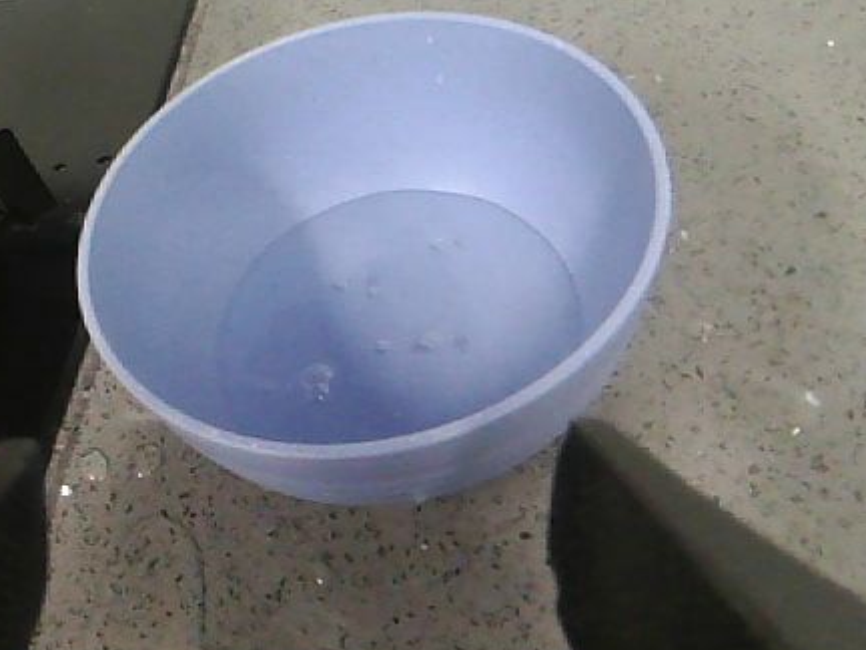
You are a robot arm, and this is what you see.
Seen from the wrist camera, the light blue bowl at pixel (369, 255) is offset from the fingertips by 23 mm to the right.
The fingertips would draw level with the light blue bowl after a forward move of 191 mm.
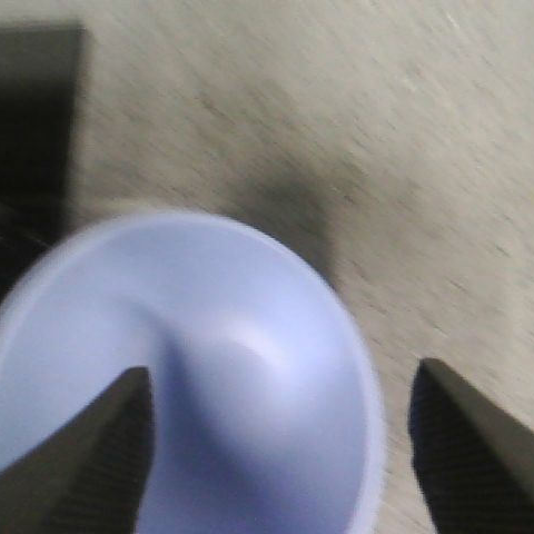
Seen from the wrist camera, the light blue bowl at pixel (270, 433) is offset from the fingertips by 6 mm to the left.
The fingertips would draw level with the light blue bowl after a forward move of 104 mm.
